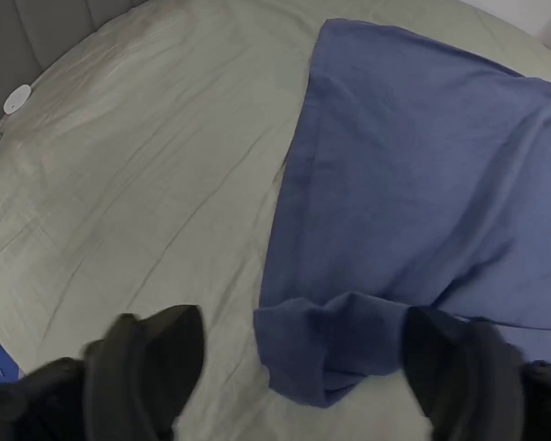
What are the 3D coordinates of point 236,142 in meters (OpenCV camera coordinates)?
(-0.033, -0.063, 0.207)

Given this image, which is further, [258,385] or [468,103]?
[468,103]

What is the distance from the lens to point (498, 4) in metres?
0.494

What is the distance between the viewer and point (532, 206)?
165 millimetres

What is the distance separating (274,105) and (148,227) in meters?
0.153

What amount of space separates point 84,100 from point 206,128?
0.207 m

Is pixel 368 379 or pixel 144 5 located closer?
pixel 368 379

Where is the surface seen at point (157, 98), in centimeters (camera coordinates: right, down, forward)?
(-13.1, -12.7, 24.4)

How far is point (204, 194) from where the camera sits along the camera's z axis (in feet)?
0.605

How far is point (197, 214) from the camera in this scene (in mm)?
177

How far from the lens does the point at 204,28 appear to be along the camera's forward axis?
32.4 centimetres

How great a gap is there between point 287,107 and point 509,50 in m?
0.609

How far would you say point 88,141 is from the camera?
0.220 meters

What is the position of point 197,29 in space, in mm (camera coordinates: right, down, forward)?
(-131, -291, 325)

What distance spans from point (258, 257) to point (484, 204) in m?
0.184

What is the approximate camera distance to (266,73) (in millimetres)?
254

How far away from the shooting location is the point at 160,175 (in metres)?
0.194

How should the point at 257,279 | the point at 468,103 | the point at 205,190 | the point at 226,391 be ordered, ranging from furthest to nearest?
the point at 468,103
the point at 205,190
the point at 257,279
the point at 226,391

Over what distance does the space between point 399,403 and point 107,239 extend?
0.713 ft

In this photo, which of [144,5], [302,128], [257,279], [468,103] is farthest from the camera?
[144,5]

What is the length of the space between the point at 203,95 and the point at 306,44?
6.31 inches

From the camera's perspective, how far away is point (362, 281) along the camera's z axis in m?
0.151

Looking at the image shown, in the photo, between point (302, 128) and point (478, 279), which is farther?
point (302, 128)
